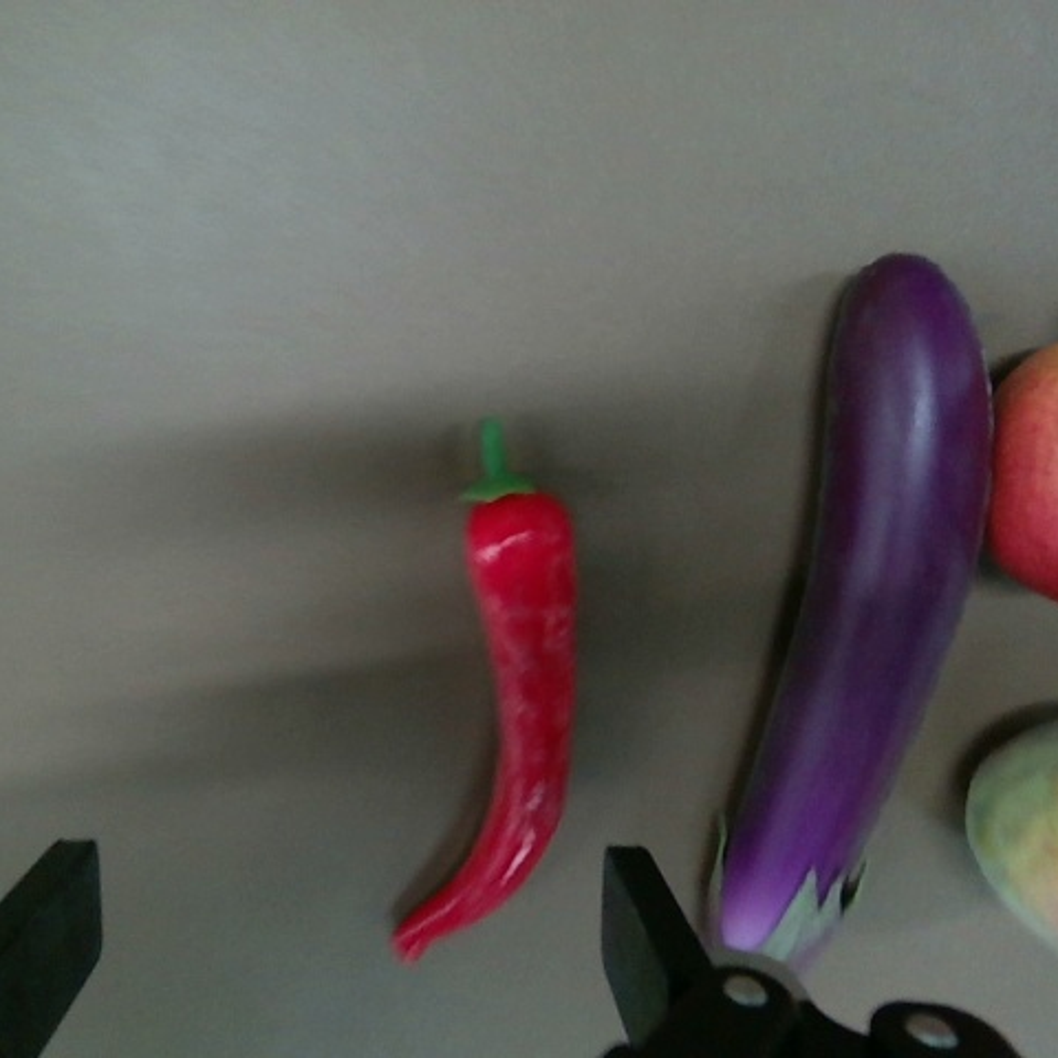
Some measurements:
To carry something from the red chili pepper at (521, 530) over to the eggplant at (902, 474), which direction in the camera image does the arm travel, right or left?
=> right
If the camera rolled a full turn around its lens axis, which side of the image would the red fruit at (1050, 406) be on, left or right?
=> right
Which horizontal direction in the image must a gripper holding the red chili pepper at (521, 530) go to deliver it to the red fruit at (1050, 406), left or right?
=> right
